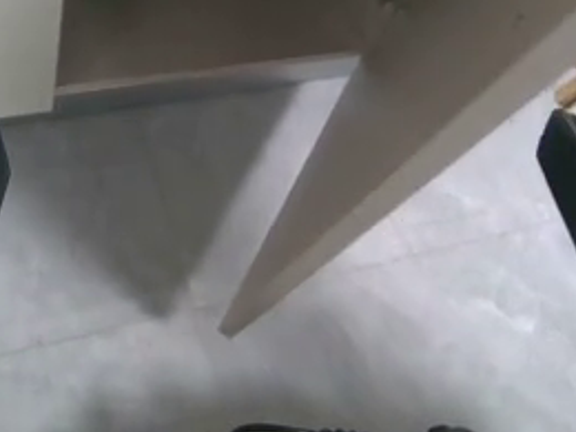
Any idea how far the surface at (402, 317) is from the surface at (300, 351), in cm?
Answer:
About 14.0 centimetres apart.
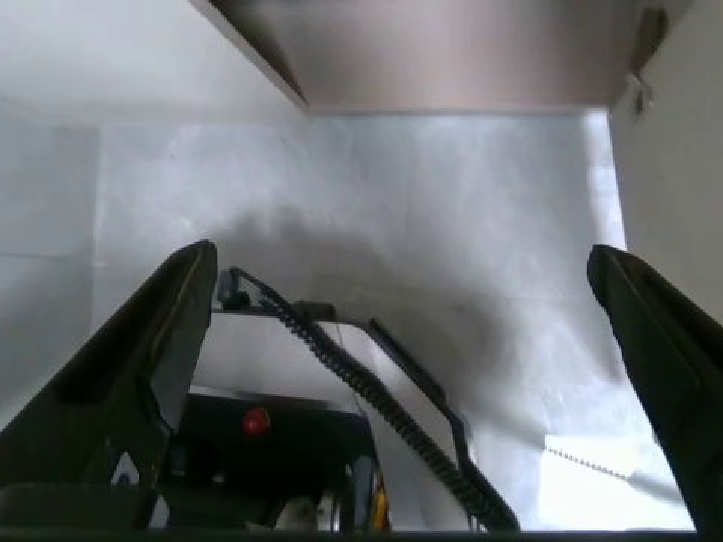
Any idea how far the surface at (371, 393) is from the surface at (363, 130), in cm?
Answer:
About 41.2 centimetres apart.
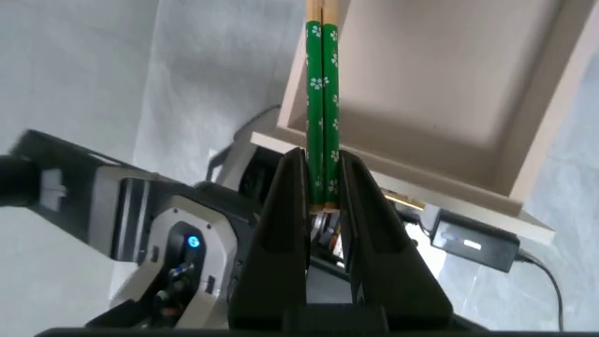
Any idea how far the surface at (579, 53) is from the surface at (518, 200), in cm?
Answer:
About 17.7 centimetres apart.
